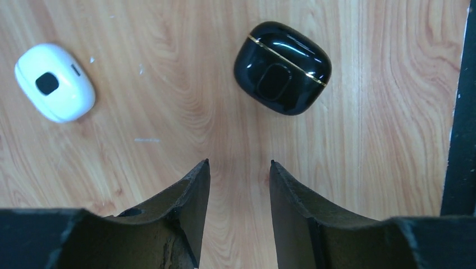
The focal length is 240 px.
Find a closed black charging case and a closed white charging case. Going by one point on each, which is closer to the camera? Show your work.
Closed black charging case: pixel (282, 67), depth ~ 13.2 cm
Closed white charging case: pixel (54, 82), depth ~ 16.4 cm
Comparison: 13.2 < 16.4
Closer: closed black charging case
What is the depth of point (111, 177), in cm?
21.7
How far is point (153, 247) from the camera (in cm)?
5.2
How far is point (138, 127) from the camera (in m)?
0.192
